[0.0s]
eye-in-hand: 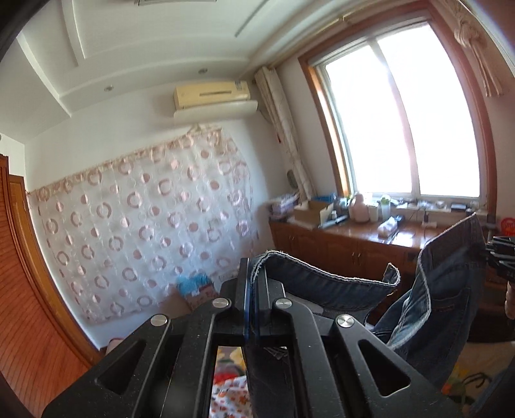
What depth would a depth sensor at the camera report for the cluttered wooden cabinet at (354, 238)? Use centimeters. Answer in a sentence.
The cluttered wooden cabinet at (354, 238) has a depth from the camera of 129cm.
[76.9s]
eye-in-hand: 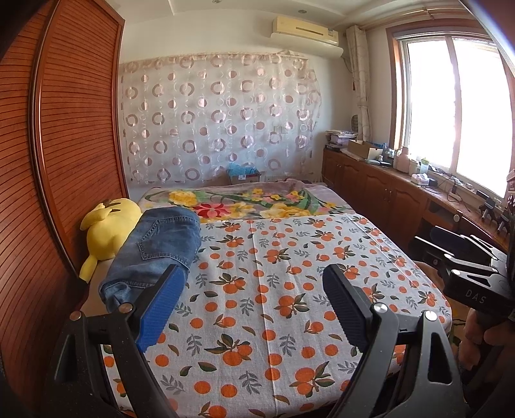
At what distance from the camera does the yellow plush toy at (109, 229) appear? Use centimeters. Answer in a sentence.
From the lens, the yellow plush toy at (109, 229) is about 63cm away.
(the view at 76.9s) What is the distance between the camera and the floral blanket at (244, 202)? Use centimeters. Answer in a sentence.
The distance from the camera to the floral blanket at (244, 202) comes out to 132cm.
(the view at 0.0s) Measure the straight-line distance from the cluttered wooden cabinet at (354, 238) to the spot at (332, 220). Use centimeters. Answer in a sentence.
The 3D distance between the cluttered wooden cabinet at (354, 238) and the spot at (332, 220) comes to 35cm.
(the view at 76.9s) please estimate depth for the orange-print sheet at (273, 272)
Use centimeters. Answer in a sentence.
The camera is separated from the orange-print sheet at (273, 272) by 38cm.
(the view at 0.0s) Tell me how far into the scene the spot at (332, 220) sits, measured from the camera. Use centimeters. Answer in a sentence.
The spot at (332, 220) has a depth from the camera of 162cm.
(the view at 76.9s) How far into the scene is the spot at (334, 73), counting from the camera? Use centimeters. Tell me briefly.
The scene depth at the spot at (334, 73) is 185cm.
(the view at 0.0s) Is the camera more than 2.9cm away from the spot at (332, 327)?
Yep
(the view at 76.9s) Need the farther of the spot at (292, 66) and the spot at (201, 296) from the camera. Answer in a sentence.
Of the spot at (292, 66) and the spot at (201, 296), the one farther from the camera is the spot at (292, 66).
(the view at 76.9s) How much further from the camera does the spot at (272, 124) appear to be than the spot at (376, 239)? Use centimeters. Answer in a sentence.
From the viewpoint, the spot at (272, 124) is farther than the spot at (376, 239) by approximately 158cm.
